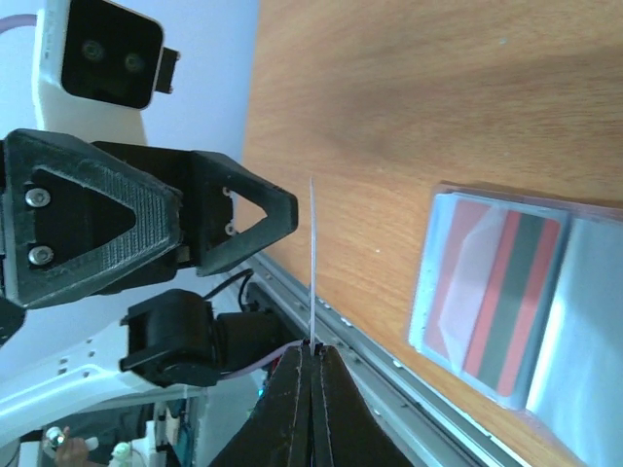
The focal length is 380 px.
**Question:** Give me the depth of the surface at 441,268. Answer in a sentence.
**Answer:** The surface at 441,268 sits about 20.9 centimetres away.

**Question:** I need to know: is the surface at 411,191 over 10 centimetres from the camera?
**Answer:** yes

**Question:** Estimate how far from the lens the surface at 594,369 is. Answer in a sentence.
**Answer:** It's 14.5 centimetres away.

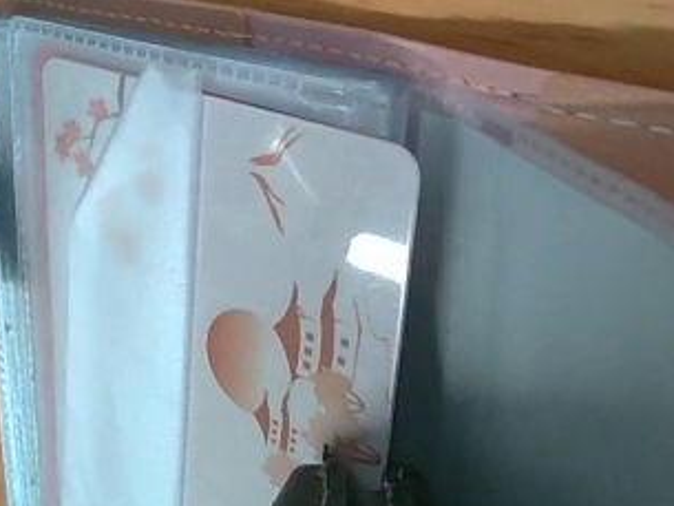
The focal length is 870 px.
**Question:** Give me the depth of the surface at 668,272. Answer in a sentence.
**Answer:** The surface at 668,272 sits about 7.3 centimetres away.

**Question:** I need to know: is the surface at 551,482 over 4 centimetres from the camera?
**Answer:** yes

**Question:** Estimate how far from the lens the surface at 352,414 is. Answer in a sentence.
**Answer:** It's 9.1 centimetres away.

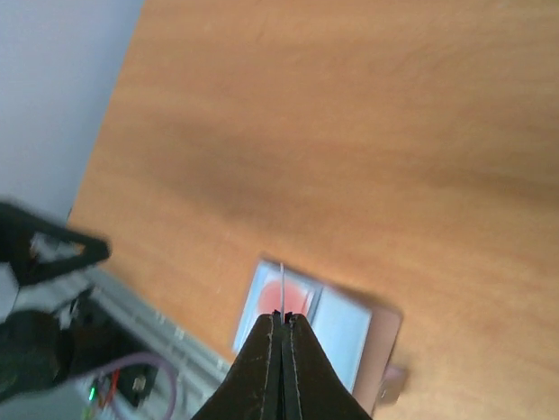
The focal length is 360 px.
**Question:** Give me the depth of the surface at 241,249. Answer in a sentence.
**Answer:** The surface at 241,249 sits about 39.4 centimetres away.

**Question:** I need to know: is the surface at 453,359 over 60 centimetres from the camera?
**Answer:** no

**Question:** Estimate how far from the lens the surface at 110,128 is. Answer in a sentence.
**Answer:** It's 60.3 centimetres away.

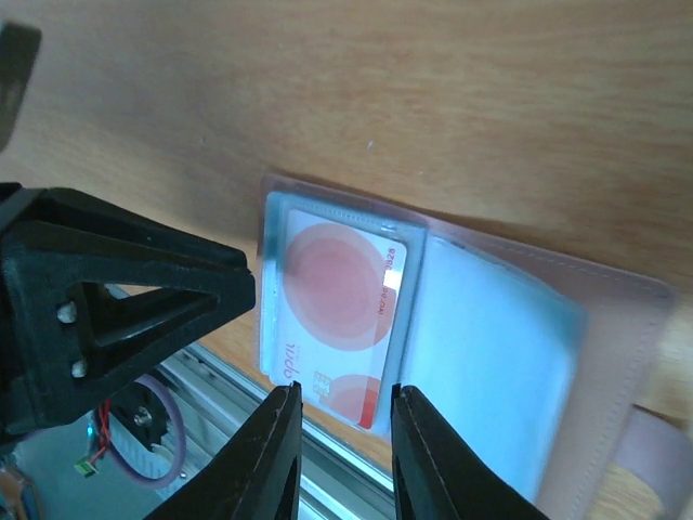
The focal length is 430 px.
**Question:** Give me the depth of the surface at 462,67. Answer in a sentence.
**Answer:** The surface at 462,67 sits about 13.6 centimetres away.

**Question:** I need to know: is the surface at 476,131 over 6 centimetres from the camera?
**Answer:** yes

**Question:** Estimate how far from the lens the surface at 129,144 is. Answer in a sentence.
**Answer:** It's 26.5 centimetres away.

